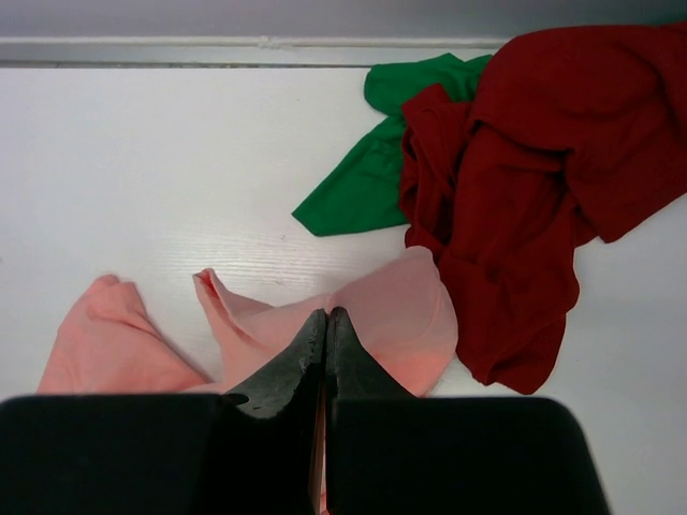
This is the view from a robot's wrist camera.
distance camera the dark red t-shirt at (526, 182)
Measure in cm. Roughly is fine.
37 cm.
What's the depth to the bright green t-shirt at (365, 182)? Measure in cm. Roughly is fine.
45 cm.
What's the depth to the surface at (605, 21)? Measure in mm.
386 mm.
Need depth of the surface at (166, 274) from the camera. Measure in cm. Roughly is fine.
49 cm.
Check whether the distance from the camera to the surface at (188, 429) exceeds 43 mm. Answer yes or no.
No.
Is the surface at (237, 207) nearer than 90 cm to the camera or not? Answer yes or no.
Yes.
